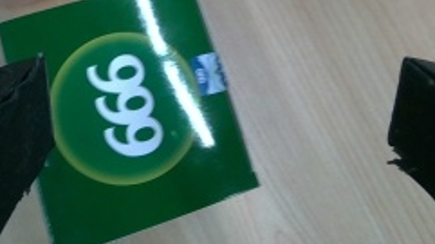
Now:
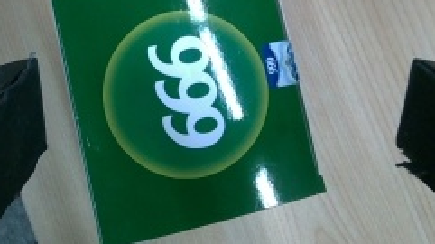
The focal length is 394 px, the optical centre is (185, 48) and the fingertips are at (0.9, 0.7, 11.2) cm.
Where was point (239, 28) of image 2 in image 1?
[170, 44]
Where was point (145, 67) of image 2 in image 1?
[85, 86]
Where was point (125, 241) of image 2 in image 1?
out of view
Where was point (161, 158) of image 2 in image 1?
[105, 167]
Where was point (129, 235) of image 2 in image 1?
[80, 243]
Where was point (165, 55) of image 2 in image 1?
[103, 73]
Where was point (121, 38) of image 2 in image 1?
[63, 62]
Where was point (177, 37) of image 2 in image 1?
[114, 56]
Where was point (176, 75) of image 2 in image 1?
[114, 90]
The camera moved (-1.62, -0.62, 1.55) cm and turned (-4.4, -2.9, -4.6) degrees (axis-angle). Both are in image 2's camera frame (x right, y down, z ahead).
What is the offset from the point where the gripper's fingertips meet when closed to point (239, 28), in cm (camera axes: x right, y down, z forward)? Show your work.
In image 1: (170, 44)
Lens distortion: small
With the camera's turn undone = (170, 44) rotated by (4.4, 2.9, 4.6) degrees = (192, 13)
Shift in x = 192 - 239 = -47 px
Pixels from centre = 192 - 185 = 7 px
Depth = (focal length * move right - pixels from centre * move ahead) / shift = (394 * (-1.62) - 7 * 1.55) / (-47) = (-638.28 - 10.85) / (-47) = -649.13 / (-47) = 13.8 cm
Right of the camera = (x - centre x) * depth / focal length = (239 - 185) * 13.8 / 394 = 1.9 cm
Down from the camera = (y - centre y) * depth / focal length = (28 - 48) * 13.8 / 394 = -0.7 cm
Offset = (right, down, depth) - fingertips = (1.9, -0.7, 13.8) - (0.9, 0.7, 11.2) = (1.0, -1.4, 2.6) cm
Between the fingers? no
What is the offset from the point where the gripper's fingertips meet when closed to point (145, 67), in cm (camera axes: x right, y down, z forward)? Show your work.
In image 1: (85, 86)
Lens distortion: small
With the camera's turn undone = (85, 86) rotated by (4.4, 2.9, 4.6) degrees = (105, 48)
Shift in x = 105 - 145 = -40 px
Pixels from centre = 105 - 185 = -80 px
Depth = (focal length * move right - pixels from centre * move ahead) / shift = (394 * (-1.62) - (-80) * 1.55) / (-40) = (-638.28 - (-124)) / (-40) = -514.28 / (-40) = 12.9 cm
Right of the camera = (x - centre x) * depth / focal length = (145 - 185) * 12.9 / 394 = -1.3 cm
Down from the camera = (y - centre y) * depth / focal length = (67 - 48) * 12.9 / 394 = 0.6 cm
Offset = (right, down, depth) - fingertips = (-1.3, 0.6, 12.9) - (0.9, 0.7, 11.2) = (-2.2, -0.1, 1.7) cm
Between the fingers? no
